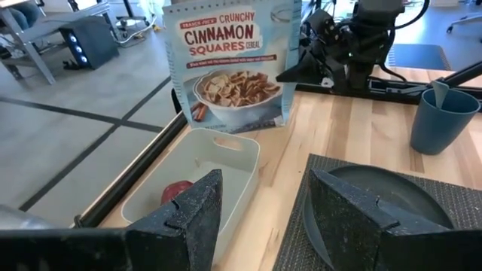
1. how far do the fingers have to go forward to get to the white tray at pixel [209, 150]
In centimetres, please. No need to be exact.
33
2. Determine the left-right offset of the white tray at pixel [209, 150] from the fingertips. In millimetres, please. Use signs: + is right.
-75
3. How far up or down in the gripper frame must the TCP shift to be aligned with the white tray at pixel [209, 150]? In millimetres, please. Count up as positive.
-125
